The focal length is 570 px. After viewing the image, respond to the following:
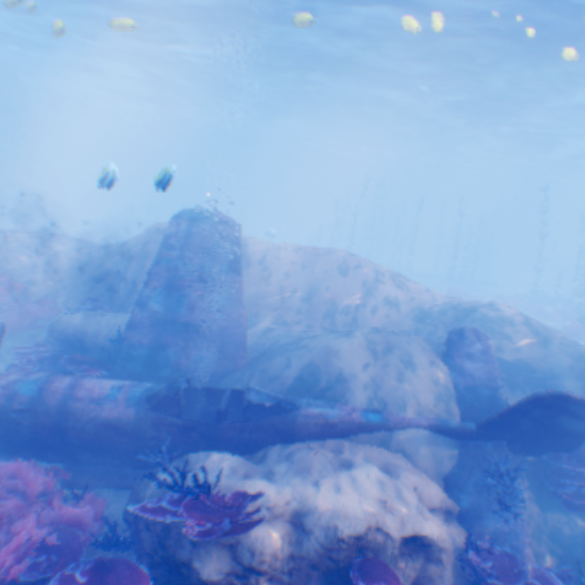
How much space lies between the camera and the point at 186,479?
7935mm

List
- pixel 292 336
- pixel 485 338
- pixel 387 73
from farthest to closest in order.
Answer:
pixel 387 73, pixel 292 336, pixel 485 338

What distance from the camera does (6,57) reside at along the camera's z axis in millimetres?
48193

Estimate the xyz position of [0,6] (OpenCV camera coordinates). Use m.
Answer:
(-15.48, -15.46, 32.97)

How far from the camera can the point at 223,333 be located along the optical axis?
41.4 ft

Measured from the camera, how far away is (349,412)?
9.62m

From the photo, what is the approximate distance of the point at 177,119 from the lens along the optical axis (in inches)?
2733

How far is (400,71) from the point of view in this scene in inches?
1228

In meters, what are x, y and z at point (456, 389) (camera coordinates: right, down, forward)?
(3.14, 1.84, 10.36)

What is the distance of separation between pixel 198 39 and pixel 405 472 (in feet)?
97.8

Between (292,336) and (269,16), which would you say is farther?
(269,16)

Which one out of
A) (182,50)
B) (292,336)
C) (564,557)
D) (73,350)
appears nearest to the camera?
(564,557)

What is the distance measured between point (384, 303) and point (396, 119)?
3401cm

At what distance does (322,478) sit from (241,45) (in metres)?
29.1

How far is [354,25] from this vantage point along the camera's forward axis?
82.6 feet

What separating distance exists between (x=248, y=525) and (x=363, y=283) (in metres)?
9.57

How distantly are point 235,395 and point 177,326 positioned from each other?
3043 millimetres

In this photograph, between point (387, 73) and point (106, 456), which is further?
point (387, 73)

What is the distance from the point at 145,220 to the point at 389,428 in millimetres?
72774

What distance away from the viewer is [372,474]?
26.2 feet

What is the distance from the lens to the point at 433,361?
35.3 feet

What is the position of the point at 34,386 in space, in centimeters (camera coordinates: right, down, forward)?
(-428, 159, 1014)

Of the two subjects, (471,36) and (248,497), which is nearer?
(248,497)
